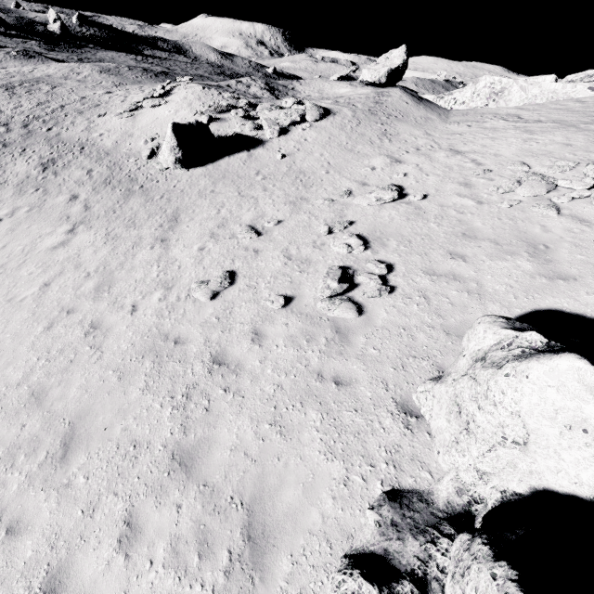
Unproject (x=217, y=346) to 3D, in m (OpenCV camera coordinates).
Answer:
(-1.95, 1.22, 7.31)

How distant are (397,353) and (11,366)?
31.6ft

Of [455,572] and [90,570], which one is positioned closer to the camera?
[455,572]

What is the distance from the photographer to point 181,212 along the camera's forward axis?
13523 millimetres

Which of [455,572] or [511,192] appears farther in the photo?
[511,192]

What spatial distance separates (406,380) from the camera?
5.86 meters

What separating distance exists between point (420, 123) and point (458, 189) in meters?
10.9

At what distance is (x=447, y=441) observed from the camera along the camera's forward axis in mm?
4621

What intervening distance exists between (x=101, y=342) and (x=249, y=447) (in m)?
5.26

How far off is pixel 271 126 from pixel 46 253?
1410cm

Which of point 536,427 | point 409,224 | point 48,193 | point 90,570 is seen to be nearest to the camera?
point 536,427

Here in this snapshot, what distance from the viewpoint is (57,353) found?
782 cm

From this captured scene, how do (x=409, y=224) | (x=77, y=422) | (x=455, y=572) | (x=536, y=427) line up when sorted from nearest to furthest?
(x=455, y=572) → (x=536, y=427) → (x=77, y=422) → (x=409, y=224)

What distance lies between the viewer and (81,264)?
1108 cm

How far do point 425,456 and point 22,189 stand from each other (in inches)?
868

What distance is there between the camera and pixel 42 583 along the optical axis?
431 cm

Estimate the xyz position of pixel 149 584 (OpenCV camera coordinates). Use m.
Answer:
(-2.05, 4.00, 4.14)

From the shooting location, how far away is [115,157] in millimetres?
18781

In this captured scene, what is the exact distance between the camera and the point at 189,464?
5281 millimetres

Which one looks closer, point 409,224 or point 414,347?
point 414,347

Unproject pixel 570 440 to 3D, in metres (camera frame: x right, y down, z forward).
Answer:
(2.97, 1.56, 3.23)

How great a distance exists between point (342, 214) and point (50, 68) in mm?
48440

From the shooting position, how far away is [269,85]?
98.4 ft
